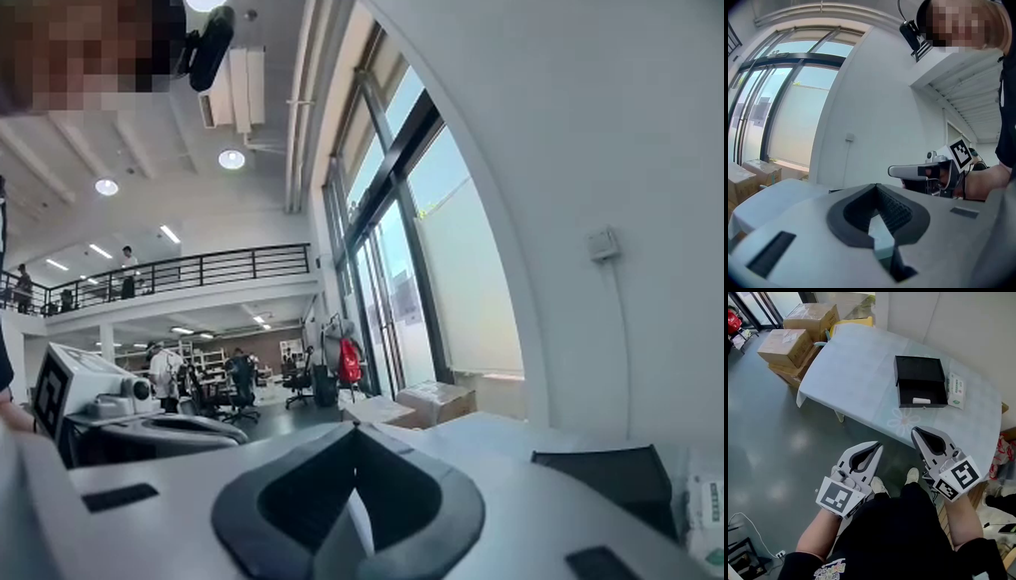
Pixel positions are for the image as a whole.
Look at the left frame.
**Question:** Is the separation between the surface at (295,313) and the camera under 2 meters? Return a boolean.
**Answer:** False

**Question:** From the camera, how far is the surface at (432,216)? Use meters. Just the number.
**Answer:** 1.740

